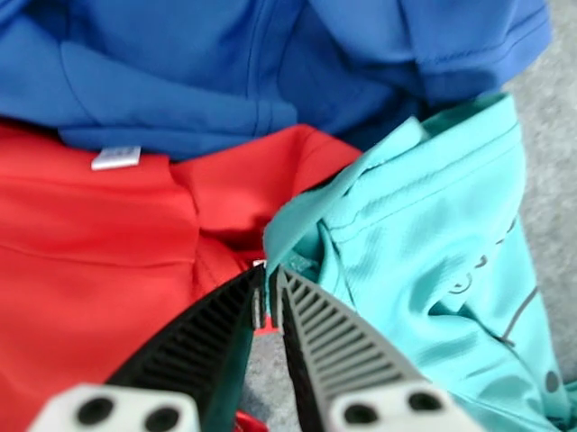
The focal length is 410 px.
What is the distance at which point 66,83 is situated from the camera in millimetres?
135

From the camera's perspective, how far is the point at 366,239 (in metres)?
0.155

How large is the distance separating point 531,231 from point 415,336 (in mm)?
83

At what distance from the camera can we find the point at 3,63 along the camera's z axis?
0.136 metres

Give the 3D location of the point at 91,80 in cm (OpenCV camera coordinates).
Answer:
(-6.5, -4.5, 13.5)

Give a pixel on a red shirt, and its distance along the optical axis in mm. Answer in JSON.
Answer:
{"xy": [90, 252], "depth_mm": 133}

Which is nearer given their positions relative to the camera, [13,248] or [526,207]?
[13,248]

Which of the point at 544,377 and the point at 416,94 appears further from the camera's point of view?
the point at 544,377

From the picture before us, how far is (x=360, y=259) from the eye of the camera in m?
0.156

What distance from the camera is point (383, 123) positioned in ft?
0.588

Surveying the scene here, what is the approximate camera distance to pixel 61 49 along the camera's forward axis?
13.4cm

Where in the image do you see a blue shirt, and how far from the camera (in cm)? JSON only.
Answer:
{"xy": [225, 64], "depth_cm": 15.5}

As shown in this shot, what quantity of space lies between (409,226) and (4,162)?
143mm

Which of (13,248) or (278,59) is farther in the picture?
(278,59)

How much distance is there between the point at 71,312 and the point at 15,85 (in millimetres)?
78

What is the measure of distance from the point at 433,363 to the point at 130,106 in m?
0.157

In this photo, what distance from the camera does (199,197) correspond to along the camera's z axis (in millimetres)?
143

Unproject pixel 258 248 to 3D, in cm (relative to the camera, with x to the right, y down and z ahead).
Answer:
(-1.2, 1.3, 16.4)

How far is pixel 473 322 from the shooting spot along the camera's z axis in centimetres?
18.1

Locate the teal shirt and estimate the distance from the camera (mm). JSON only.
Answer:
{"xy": [433, 244], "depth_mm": 157}
